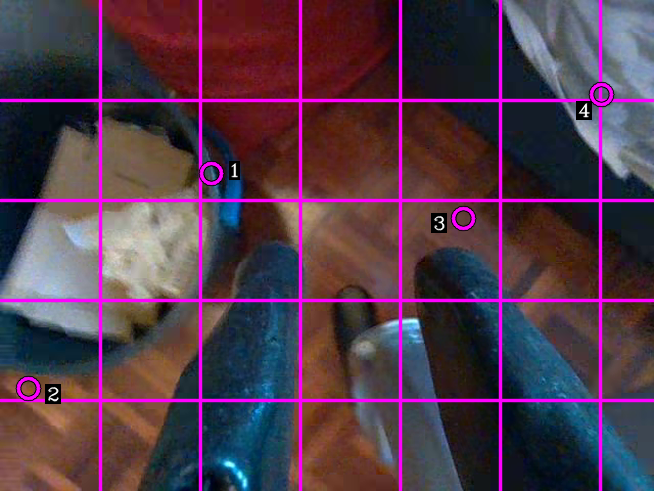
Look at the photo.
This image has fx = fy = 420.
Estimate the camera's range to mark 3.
0.663 meters
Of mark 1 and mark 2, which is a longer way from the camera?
mark 2
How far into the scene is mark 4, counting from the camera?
0.409 meters
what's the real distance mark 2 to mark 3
0.748 meters
